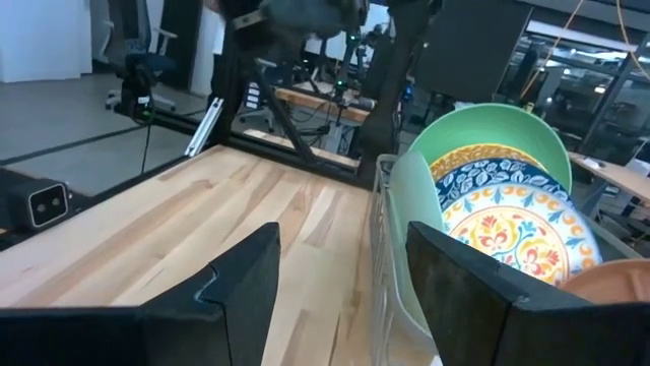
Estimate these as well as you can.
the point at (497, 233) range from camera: 0.38m
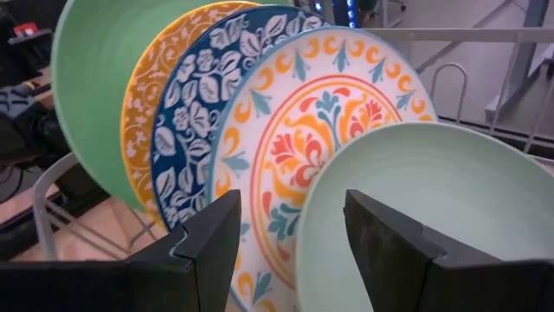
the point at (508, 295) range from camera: 0.04m
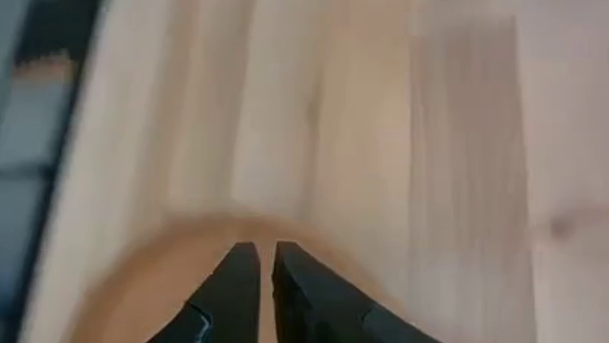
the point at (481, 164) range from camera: 0.20m
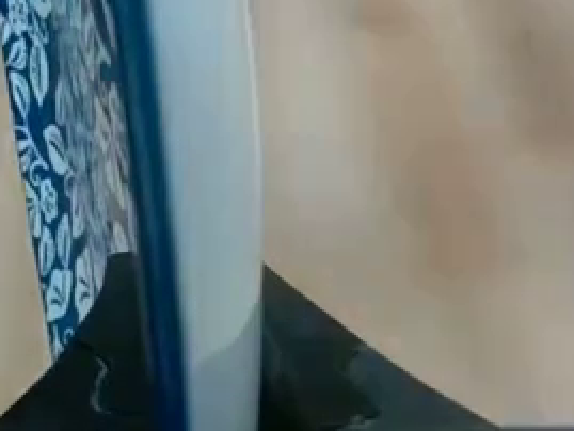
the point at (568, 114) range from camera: 0.30m
